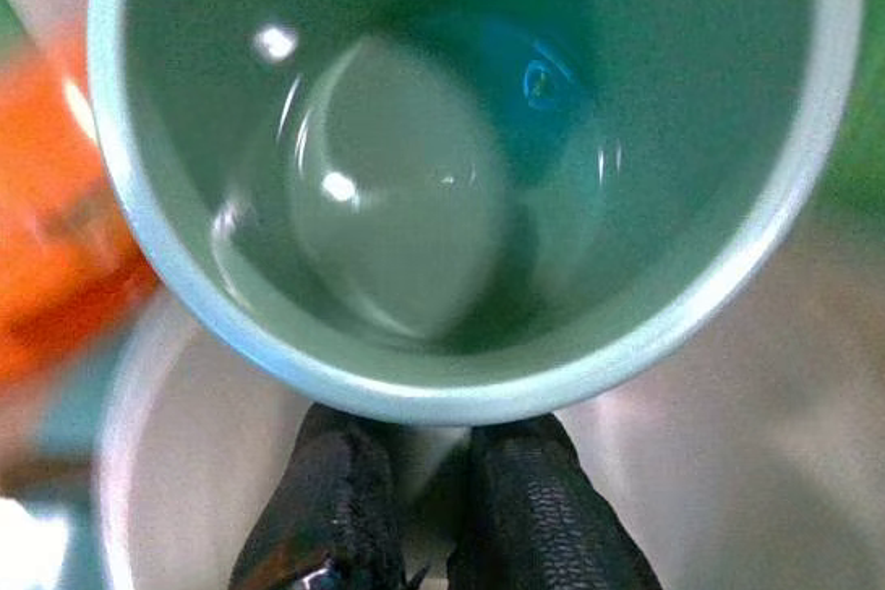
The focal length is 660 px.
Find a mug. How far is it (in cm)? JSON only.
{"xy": [469, 192], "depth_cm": 11.6}
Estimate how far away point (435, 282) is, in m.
0.116
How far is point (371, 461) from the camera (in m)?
0.074
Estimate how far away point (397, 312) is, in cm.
11.7
